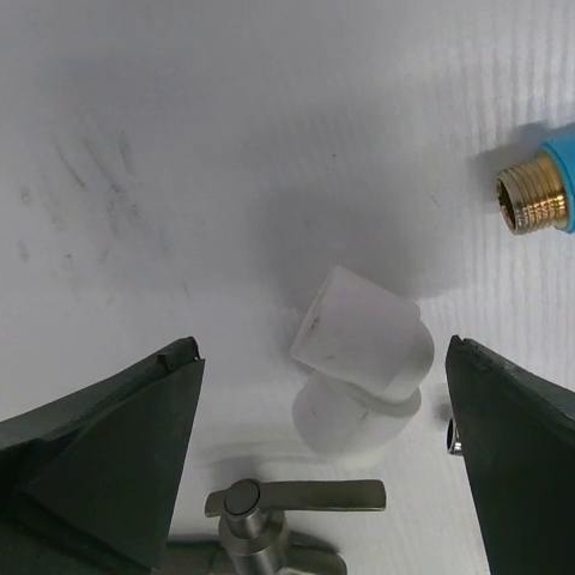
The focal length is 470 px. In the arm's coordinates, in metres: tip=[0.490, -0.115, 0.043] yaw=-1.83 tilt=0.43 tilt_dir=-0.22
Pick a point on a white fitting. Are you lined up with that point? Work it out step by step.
White fitting: at (365, 342)
Going straight down, the gripper lands at: (324, 348)
Error right in the picture: about 0.012 m
Error up in the picture: about 0.004 m
Picture right, in the arm's axes = (cos(yaw), sin(yaw)) = (cos(-1.83), sin(-1.83)) = (-0.256, -0.967)
Picture up, in the arm's axes = (-sin(yaw), cos(yaw)) = (0.967, -0.256)
Move = error right * picture right + error up * picture up = 0.012 * (-0.256, -0.967) + 0.004 * (0.967, -0.256) = (0.001, -0.013) m
New position = tip + move = (0.490, -0.115) + (0.001, -0.013) = (0.491, -0.128) m
Length of the move = sqrt(0.001^2 + (-0.013)^2) = 0.013 m
Lined up (within 0.02 m)? 0.013 < 0.02, so yes
